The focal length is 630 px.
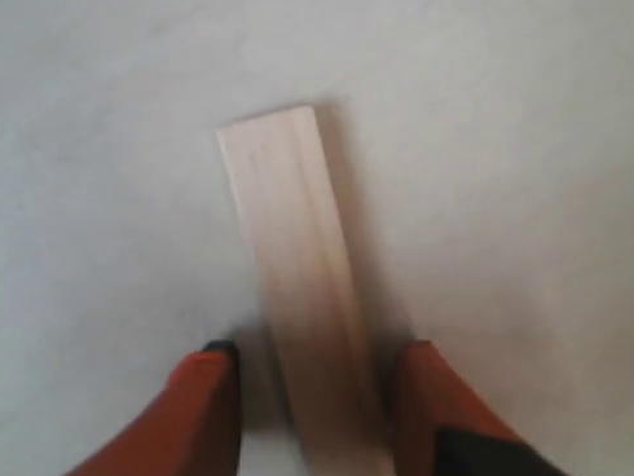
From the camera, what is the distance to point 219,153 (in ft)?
0.373

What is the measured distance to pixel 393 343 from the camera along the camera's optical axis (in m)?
0.122

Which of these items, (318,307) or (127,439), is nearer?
(127,439)

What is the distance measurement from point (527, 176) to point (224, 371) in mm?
64

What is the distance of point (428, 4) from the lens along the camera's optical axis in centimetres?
11.0

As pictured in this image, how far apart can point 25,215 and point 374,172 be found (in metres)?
0.063

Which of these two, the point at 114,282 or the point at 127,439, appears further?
the point at 114,282

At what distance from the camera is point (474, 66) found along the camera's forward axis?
0.113 metres

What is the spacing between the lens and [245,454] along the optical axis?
0.125 m

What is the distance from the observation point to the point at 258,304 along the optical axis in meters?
0.119

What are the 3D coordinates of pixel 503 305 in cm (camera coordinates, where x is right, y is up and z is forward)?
(3.5, -1.3, 12.2)

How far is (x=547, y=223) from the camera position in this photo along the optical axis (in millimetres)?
119

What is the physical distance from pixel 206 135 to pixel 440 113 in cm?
4.2

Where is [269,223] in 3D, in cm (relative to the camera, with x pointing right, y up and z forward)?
(-0.8, 0.3, 11.4)

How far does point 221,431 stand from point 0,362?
49 mm

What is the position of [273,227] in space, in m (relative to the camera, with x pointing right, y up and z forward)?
(-0.008, 0.002, 0.114)

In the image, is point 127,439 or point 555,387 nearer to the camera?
point 127,439

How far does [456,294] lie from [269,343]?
36 millimetres

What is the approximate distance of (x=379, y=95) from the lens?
0.113 m

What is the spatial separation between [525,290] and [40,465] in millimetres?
98

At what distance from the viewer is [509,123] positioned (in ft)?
0.378
